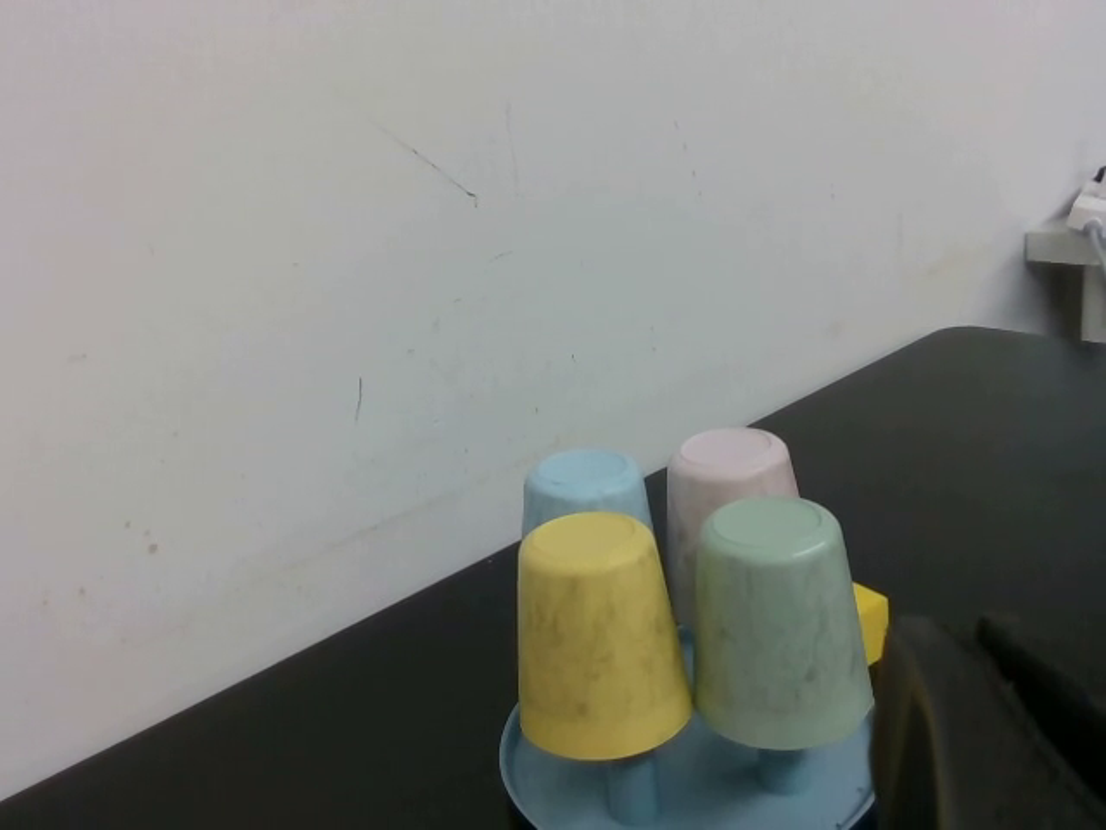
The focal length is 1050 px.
Based on the photo, the length of the yellow cup at pixel (605, 695) is estimated at ten centimetres.
The span of the yellow cup at pixel (605, 695) from edge to edge is six centimetres.
The distance from the camera to the yellow cup at pixel (605, 695) is thirty-nine centimetres.
distance from the yellow cup at pixel (605, 695) to the yellow block at pixel (873, 604) is roughly twenty-four centimetres
In camera coordinates, the yellow block at pixel (873, 604) has a depth of fifty-eight centimetres.
